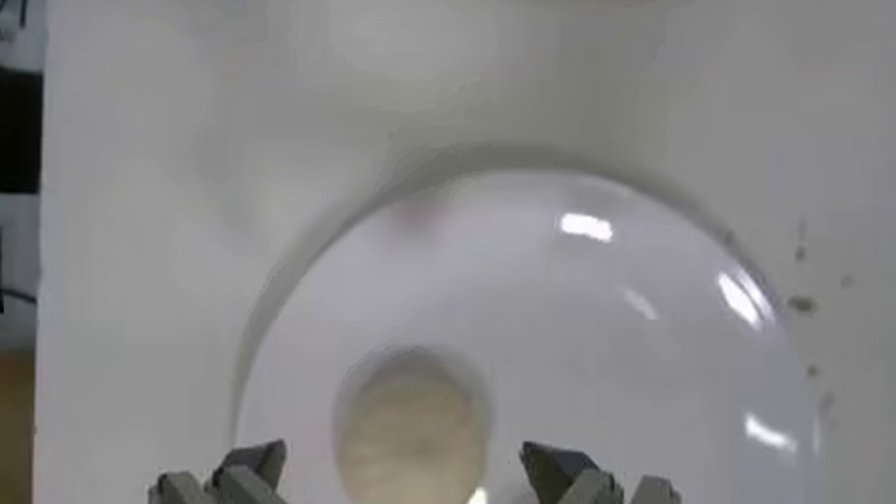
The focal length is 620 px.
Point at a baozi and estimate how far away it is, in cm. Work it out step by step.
Location: (413, 425)
Opposite edges: (339, 442), (484, 442)
Size in pixels = 484 - 339 = 145 px
Physical size ≈ 8.1 cm
Distance from the camera = focal length × physical size / size in pixels = 620 × 8.1 / 145 = 34.6 cm
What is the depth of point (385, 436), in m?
0.348
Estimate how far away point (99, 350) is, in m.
0.355
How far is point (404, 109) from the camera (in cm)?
36.5
